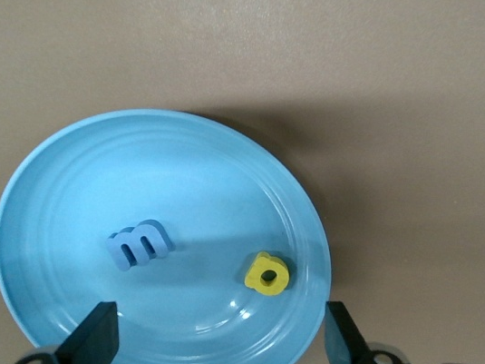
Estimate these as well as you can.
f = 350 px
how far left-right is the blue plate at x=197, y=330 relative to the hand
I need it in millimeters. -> Just about 22 millimeters to the left.
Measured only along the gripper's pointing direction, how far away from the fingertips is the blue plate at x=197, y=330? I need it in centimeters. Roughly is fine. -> The blue plate at x=197, y=330: 7 centimeters.
